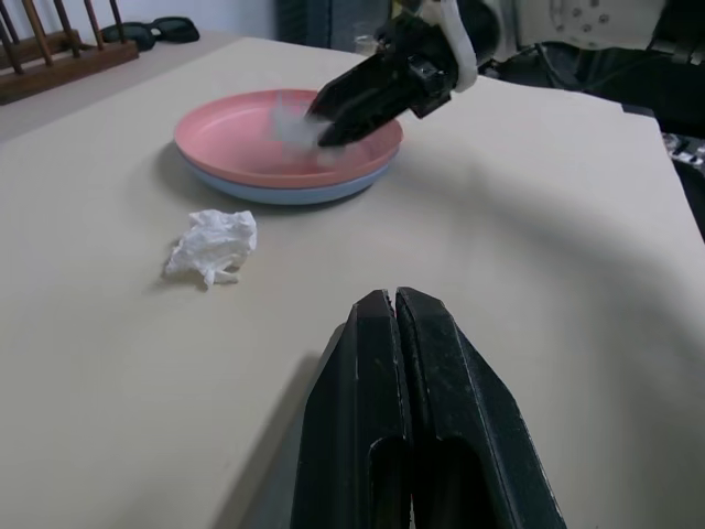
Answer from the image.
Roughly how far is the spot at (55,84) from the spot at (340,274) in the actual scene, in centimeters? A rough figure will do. 45
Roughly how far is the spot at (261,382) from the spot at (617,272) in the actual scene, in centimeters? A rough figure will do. 25
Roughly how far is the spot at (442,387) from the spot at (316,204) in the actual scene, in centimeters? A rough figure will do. 28
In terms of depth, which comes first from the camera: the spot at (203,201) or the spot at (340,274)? spot at (340,274)
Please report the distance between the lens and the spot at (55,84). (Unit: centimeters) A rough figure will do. 49
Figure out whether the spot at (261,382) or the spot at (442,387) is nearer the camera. spot at (442,387)
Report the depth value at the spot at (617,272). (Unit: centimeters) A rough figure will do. 30
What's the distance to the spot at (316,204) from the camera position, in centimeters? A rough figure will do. 34
